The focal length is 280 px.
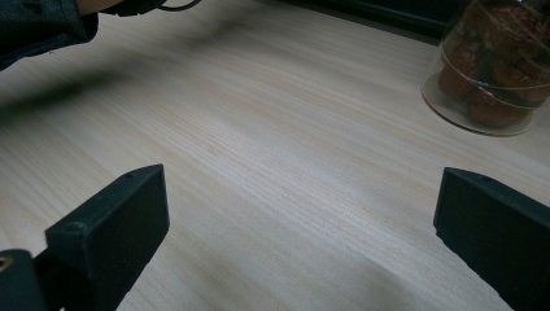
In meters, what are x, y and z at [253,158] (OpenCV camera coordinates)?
(-0.011, 0.001, 0.147)

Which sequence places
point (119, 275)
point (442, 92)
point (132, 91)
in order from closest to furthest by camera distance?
point (119, 275)
point (442, 92)
point (132, 91)

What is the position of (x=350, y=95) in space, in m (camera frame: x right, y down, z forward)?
(0.049, -0.039, 0.180)

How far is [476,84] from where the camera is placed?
0.145 meters

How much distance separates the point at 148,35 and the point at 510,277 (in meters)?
0.261

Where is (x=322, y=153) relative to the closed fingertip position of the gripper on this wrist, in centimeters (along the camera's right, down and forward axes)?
(1.7, -1.0, 3.7)

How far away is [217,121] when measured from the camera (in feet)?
0.542

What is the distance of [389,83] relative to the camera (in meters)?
0.187

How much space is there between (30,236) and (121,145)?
5.6 cm

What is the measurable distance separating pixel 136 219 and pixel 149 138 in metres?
0.100

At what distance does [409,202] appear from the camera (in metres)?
0.131

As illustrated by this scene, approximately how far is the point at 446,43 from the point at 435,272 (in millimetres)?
122

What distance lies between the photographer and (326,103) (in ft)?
0.574

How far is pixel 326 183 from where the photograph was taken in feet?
0.451

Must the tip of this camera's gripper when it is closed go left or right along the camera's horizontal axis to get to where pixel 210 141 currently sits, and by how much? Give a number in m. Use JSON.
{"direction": "left", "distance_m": 0.044}

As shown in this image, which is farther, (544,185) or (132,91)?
(132,91)

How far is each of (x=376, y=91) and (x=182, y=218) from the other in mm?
140

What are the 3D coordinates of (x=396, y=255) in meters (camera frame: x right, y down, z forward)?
(0.050, 0.041, 0.115)

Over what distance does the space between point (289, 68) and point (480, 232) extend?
156 millimetres

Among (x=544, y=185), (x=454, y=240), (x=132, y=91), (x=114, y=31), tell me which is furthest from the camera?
(x=114, y=31)

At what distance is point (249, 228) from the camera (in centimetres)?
12.2

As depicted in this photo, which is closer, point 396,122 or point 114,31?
point 396,122

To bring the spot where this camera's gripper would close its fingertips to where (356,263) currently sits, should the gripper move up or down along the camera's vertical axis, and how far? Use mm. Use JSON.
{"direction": "down", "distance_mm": 35}

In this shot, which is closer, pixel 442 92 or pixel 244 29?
pixel 442 92

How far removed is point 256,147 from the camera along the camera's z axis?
0.152 m

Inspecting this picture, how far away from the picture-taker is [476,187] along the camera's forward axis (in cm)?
7.5

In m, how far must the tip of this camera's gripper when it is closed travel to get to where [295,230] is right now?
0.026
